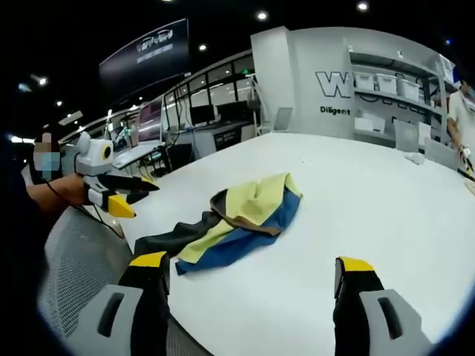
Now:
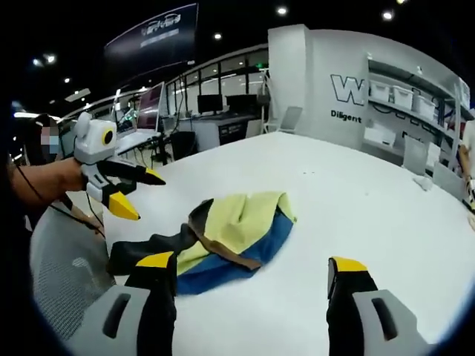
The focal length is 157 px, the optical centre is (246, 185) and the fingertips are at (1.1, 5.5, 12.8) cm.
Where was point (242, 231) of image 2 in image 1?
[259, 204]
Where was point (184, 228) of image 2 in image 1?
[205, 214]
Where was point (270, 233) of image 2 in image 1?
[283, 205]
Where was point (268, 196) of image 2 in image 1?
[276, 177]
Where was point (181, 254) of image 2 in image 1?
[208, 232]
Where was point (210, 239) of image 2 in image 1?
[232, 217]
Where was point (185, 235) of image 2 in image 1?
[208, 219]
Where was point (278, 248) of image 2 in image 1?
[291, 218]
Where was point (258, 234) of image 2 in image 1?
[274, 206]
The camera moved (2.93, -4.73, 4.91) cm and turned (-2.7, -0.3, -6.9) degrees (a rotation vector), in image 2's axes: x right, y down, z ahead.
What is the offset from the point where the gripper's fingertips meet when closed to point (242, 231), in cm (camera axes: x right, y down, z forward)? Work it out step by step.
Same point in image 1: (259, 204)
Lens distortion: small
Corrected for the turn = (259, 204) rotated by (2.7, 0.3, 6.9) degrees = (258, 198)
Disparity in y = 198 - 231 = -33 px
Pixels from centre = 198 - 185 = 13 px
Depth = (focal length * move down - pixels from centre * move ahead) / disparity = (157 * (-4.73) - 13 * 4.91) / (-33) = (-742.61 - 63.83) / (-33) = -806.44 / (-33) = 24.4 cm
Right of the camera = (x - centre x) * depth / focal length = (242 - 246) * 24.4 / 157 = -0.6 cm
Down from the camera = (y - centre y) * depth / focal length = (231 - 185) * 24.4 / 157 = 7.1 cm
Offset = (right, down, depth) - fingertips = (-0.6, 7.1, 24.4) - (1.1, 5.5, 12.8) = (-1.7, 1.6, 11.6) cm
Between the fingers? no
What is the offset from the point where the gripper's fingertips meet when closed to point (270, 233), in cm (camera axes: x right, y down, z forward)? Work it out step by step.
Same point in image 1: (283, 205)
Lens distortion: small
Corrected for the turn = (283, 205) rotated by (2.7, 0.3, 6.9) degrees = (281, 202)
Disparity in y = 202 - 233 = -31 px
Pixels from centre = 202 - 185 = 17 px
Depth = (focal length * move down - pixels from centre * move ahead) / disparity = (157 * (-4.73) - 17 * 4.91) / (-31) = (-742.61 - 83.47) / (-31) = -826.08 / (-31) = 26.6 cm
Right of the camera ≈ 4.2 cm
Down from the camera ≈ 8.4 cm
Offset = (right, down, depth) - fingertips = (4.2, 8.4, 26.6) - (1.1, 5.5, 12.8) = (3.1, 2.9, 13.8) cm
Between the fingers? no
